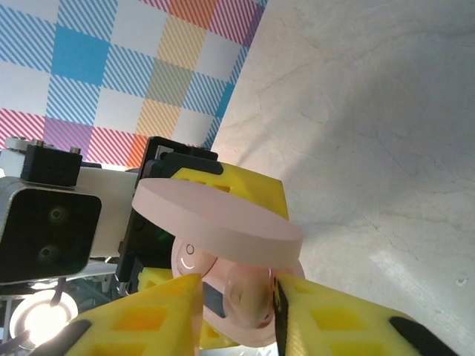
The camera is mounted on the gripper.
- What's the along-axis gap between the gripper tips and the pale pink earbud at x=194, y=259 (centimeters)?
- 1.8 cm.
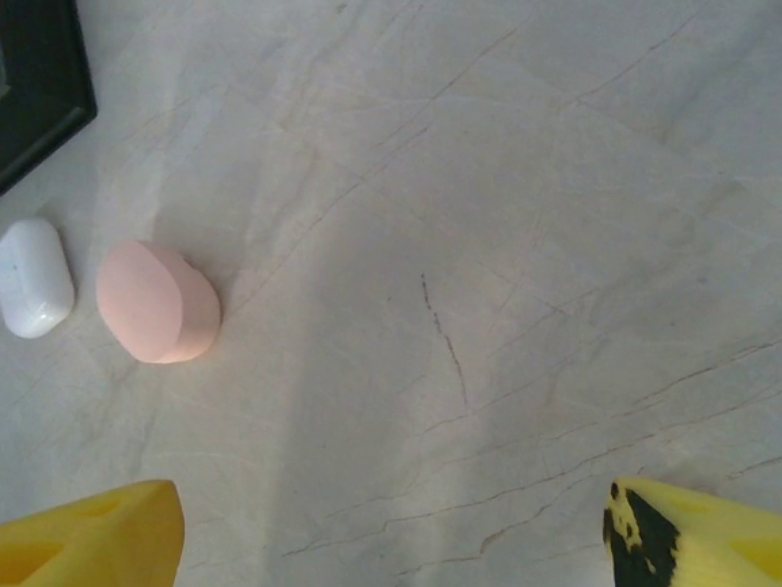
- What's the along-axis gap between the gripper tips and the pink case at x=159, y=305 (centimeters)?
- 12.0 cm.
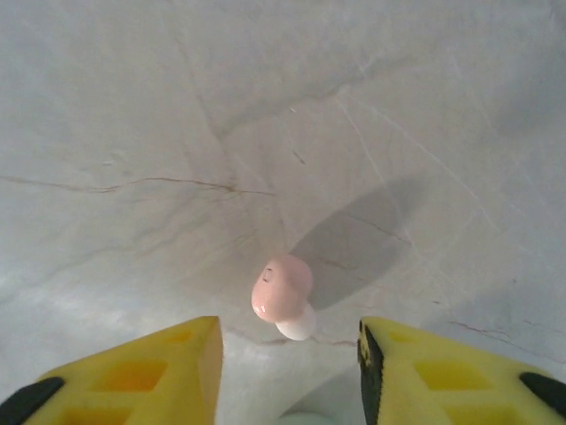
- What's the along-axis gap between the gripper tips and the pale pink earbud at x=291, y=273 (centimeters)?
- 2.6 cm.
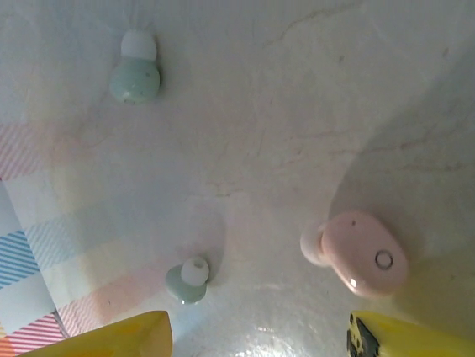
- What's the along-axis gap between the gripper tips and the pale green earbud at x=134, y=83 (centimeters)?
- 5.5 cm.
